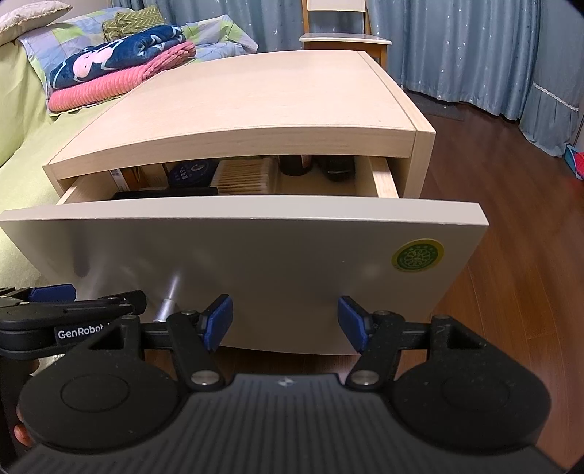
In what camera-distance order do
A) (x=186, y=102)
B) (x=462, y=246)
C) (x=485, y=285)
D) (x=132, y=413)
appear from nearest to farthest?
(x=132, y=413), (x=462, y=246), (x=186, y=102), (x=485, y=285)

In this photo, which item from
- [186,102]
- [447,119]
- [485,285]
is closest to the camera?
[186,102]

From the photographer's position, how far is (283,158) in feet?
1.05

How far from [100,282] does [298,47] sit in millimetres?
1587

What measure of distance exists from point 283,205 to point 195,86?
0.27 meters

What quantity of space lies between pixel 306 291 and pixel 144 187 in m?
0.28

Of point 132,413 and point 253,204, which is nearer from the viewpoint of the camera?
point 132,413

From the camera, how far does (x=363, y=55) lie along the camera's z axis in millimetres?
352

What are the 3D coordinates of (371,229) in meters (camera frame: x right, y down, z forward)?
(0.033, -0.002, 0.106)

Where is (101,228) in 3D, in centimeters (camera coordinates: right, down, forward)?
(-9.6, -0.3, 11.8)

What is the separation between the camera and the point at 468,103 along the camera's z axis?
139.3cm

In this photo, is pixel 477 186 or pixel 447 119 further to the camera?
pixel 447 119

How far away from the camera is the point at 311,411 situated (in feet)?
0.15

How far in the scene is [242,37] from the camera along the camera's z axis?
3.833 ft

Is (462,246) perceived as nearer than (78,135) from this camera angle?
Yes

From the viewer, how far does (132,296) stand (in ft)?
0.47

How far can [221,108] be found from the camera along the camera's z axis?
0.21m

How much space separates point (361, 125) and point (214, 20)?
1.49m

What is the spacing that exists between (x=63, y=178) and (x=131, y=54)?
2.097 ft

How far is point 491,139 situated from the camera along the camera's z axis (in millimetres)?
1084

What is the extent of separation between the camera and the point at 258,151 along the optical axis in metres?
0.19

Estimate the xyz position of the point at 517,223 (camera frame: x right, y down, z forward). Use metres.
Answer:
(0.784, -0.033, 0.688)

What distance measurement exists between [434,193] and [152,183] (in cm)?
83.3
